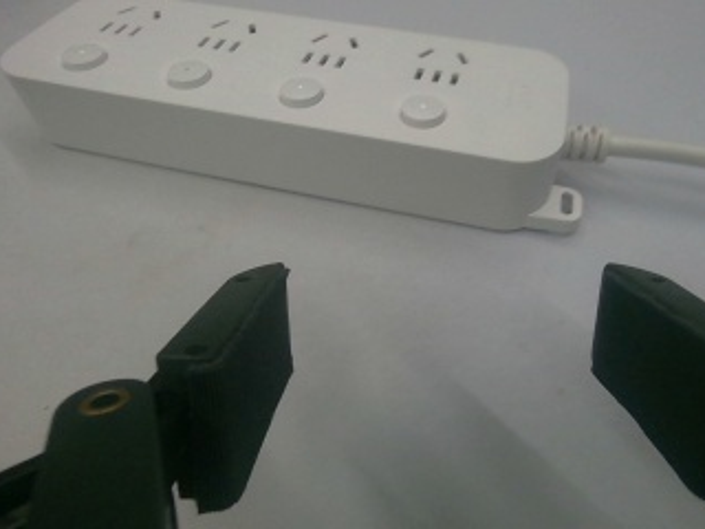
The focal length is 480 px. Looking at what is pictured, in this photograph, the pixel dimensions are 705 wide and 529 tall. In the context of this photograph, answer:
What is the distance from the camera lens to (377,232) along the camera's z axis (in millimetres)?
167

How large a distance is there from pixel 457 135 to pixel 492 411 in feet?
0.271

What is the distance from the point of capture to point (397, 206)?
16.8 centimetres

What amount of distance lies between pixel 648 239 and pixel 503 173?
0.063 metres

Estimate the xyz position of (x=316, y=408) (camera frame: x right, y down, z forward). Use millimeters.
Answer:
(-9, 39, 130)

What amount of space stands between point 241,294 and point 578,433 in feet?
0.314

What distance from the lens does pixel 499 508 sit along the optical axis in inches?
4.43

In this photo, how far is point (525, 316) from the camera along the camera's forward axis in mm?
144

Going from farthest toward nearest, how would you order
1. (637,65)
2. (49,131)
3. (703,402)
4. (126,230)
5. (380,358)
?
(637,65)
(49,131)
(126,230)
(380,358)
(703,402)

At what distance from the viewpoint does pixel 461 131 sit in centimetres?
14.8

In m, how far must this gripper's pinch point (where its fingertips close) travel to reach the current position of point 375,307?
0.040

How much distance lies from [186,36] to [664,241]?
7.63 inches

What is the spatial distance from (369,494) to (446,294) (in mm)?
63

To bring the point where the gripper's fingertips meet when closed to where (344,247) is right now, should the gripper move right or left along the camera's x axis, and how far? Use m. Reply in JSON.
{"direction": "left", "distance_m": 0.020}

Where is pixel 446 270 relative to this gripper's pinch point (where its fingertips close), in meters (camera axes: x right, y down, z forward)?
(0.013, -0.005, 0.045)

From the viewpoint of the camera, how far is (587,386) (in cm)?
12.9

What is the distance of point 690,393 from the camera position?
0.069m

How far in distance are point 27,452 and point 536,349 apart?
13.9 cm

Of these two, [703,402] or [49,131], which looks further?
[49,131]

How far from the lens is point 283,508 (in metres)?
0.116

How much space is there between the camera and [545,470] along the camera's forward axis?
0.384ft

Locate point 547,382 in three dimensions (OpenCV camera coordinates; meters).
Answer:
(0.055, 0.033, 0.131)

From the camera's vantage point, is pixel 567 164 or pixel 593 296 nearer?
pixel 593 296

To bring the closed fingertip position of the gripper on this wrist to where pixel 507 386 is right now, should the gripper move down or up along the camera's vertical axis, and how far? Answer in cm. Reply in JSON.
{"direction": "down", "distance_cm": 2.8}

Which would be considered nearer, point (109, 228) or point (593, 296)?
point (593, 296)

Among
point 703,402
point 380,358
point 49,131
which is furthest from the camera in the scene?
point 49,131

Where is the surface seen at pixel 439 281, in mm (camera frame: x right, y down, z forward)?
(28, 5, 153)
